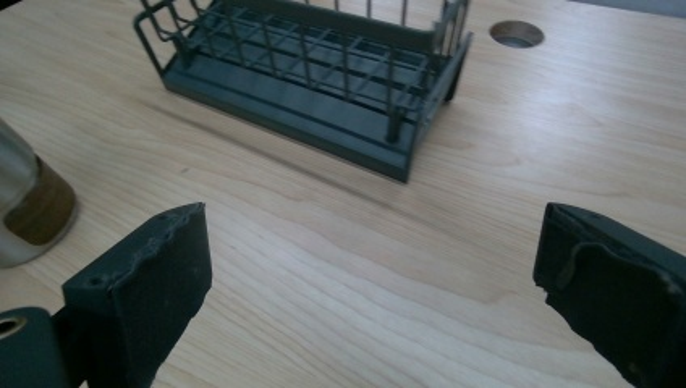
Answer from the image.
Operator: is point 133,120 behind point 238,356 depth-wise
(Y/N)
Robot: Y
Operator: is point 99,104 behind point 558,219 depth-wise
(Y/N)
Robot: Y
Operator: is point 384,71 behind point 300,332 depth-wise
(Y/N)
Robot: Y
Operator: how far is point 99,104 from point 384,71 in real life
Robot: 24.4 cm
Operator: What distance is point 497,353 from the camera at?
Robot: 17.1 cm
